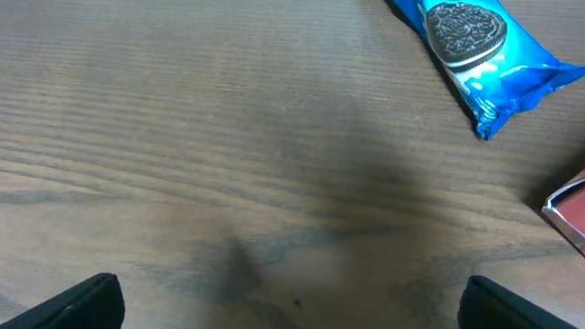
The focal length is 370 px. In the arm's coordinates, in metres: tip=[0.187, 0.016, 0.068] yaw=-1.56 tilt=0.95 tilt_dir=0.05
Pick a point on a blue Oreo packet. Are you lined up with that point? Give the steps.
Blue Oreo packet: at (504, 72)
Going straight down, the gripper lands at: (295, 322)
Gap right in the picture ≈ 0.106 m
Gap up in the picture ≈ 0.112 m
Picture right, in the arm's axes = (cos(yaw), sin(yaw)) = (cos(-1.56), sin(-1.56)) = (0.011, -1.000)
Picture up, in the arm's axes = (-sin(yaw), cos(yaw)) = (1.000, 0.011)
Move = gap right * picture right + gap up * picture up = 0.106 * (0.011, -1.000) + 0.112 * (1.000, 0.011) = (0.113, -0.105) m
Target = tip + move = (0.187, 0.016) + (0.113, -0.105) = (0.300, -0.089) m
Distance to move = sqrt(0.113^2 + (-0.105)^2) = 0.154 m
Lined up (within 0.02 m)? 0.154 >= 0.02, so no
